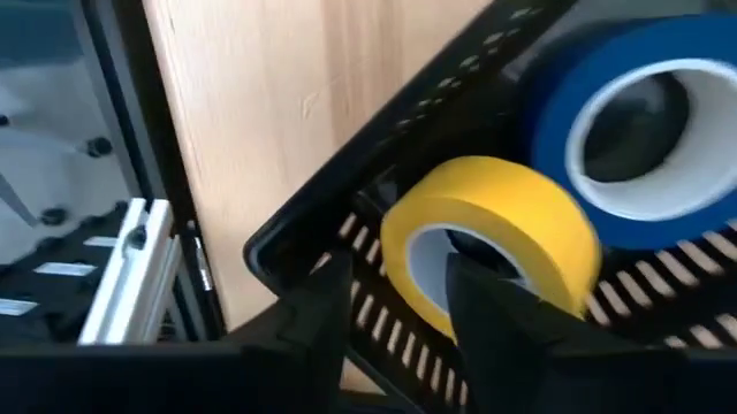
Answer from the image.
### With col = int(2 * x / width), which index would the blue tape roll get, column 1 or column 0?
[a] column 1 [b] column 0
[a] column 1

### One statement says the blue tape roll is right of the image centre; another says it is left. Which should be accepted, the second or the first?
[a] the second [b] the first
[b] the first

